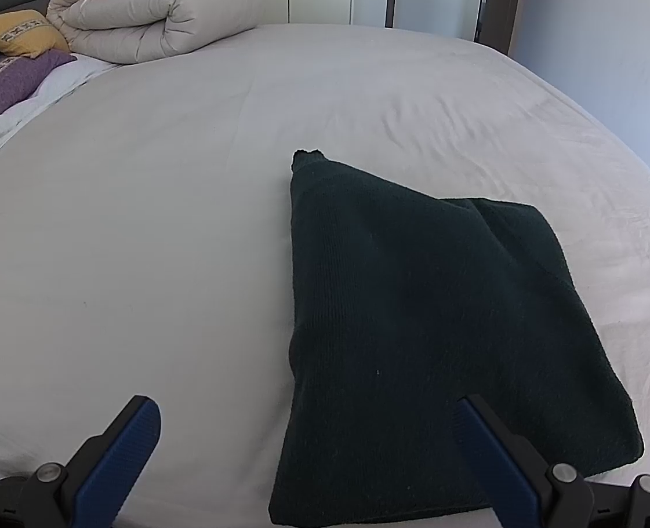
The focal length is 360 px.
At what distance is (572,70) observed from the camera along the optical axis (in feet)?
5.534

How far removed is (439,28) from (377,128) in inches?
136.21

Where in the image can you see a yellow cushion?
(17, 31)

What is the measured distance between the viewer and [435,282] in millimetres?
251

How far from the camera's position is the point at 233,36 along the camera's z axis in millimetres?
1194

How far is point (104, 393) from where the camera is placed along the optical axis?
0.712 ft

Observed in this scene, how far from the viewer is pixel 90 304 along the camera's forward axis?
0.899ft

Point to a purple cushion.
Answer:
(3, 80)

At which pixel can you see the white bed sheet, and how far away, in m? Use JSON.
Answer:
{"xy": [142, 217], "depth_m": 0.362}

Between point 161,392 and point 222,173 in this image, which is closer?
point 161,392

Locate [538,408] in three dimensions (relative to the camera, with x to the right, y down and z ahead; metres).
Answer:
(0.142, 0.091, 0.190)

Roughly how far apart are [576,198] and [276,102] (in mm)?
538

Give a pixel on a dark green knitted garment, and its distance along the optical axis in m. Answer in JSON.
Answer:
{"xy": [426, 332], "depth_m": 0.224}

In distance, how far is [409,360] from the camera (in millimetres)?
211

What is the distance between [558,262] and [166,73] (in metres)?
0.977

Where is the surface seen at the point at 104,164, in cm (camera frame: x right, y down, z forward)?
(-33.5, -16.0, 45.8)

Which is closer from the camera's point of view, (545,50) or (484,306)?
(484,306)

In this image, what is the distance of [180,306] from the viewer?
27.9 centimetres

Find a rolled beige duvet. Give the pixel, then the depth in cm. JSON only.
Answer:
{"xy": [153, 14], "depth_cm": 95.3}

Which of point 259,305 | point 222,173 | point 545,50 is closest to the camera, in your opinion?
point 259,305

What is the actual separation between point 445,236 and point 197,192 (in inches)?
10.97

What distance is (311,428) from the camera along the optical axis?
0.189m
